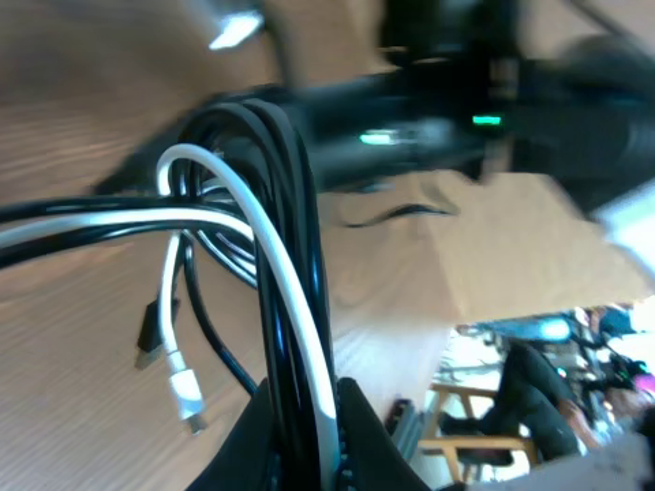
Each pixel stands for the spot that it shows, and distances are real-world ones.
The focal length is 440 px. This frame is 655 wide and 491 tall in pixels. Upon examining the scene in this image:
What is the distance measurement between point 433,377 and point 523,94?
0.703 m

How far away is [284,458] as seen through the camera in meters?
0.072

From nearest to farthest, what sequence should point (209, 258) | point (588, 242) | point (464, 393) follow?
point (209, 258) < point (588, 242) < point (464, 393)

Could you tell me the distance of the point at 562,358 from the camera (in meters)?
2.373

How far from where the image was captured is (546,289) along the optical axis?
908mm

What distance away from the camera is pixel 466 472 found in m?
2.047

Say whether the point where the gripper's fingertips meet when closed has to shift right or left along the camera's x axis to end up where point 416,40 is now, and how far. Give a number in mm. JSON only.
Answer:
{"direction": "right", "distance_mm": 45}

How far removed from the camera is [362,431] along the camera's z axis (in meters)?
0.069

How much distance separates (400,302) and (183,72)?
506 millimetres

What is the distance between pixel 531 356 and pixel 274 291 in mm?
2219

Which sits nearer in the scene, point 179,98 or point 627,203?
point 627,203

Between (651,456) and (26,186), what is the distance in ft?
1.557

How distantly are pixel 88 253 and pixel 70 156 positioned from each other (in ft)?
0.258

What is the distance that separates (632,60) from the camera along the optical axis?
0.192 m

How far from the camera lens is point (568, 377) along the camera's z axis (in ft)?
7.558

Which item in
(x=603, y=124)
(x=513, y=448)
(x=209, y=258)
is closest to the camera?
(x=603, y=124)

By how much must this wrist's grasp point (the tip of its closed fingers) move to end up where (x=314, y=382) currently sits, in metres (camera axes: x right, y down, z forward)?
(0.002, -0.011, -0.021)

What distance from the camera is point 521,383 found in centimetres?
198.2

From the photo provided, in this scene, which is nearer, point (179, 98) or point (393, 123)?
point (393, 123)

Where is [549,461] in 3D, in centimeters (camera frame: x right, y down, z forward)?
(87.0, 85.0, 175.8)

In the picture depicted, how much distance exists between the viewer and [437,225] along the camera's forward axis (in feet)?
3.138

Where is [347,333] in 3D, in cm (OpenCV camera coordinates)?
(2.7, 12.2, 61.8)

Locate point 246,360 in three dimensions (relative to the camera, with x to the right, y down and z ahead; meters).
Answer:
(-0.084, 0.119, 0.453)

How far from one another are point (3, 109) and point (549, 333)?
131.70 inches

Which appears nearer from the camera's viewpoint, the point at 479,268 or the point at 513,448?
the point at 479,268

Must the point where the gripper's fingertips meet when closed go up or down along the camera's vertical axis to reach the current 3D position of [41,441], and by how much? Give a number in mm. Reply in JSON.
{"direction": "down", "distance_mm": 97}

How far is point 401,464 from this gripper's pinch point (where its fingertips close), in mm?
38
